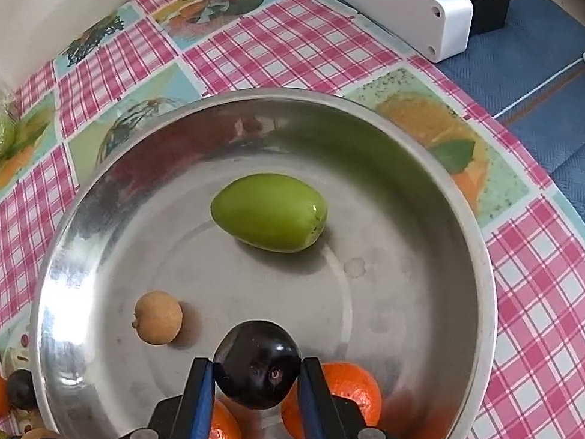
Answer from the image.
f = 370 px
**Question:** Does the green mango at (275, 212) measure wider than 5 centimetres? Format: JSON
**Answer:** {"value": false}

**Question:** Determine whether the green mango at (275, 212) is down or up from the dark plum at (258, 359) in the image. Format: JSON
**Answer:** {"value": "up"}

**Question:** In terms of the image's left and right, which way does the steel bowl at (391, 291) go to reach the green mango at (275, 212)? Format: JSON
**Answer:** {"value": "left"}

